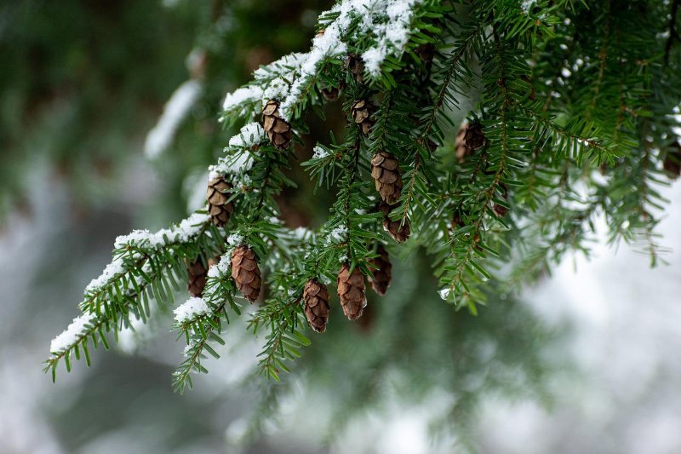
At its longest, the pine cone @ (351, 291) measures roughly 2 cm.
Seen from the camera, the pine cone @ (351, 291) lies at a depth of 26 cm.
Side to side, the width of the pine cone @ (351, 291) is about 1 cm.
